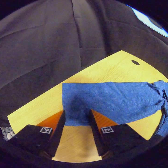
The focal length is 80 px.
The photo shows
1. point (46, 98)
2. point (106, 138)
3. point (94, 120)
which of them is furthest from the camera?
point (46, 98)

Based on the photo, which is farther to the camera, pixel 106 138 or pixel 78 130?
pixel 78 130

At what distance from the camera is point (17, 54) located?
0.297 meters

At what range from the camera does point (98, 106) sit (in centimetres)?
17.0

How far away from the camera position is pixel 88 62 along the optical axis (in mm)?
678

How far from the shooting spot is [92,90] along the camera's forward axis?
202mm

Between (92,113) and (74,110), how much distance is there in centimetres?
5.0

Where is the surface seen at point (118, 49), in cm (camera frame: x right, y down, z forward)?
(28.0, -30.1, 48.1)

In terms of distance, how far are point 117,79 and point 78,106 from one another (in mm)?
163

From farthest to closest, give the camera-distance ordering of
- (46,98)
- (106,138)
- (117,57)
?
1. (117,57)
2. (46,98)
3. (106,138)

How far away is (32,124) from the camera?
0.408ft

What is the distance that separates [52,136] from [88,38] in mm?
651

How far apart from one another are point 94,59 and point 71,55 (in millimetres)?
228

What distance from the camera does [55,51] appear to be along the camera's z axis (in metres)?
0.475

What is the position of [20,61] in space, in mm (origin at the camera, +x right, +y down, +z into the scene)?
(-416, -182, 340)

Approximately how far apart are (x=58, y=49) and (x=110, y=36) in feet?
1.370

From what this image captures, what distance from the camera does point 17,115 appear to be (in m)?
0.133

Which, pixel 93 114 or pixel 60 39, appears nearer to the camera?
pixel 93 114

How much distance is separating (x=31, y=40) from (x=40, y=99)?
458 mm

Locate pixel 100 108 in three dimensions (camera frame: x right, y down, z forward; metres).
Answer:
(0.041, 0.065, 0.165)

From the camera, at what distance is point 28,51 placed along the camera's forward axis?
354 millimetres

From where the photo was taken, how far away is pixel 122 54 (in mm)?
397

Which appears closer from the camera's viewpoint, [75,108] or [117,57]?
[75,108]
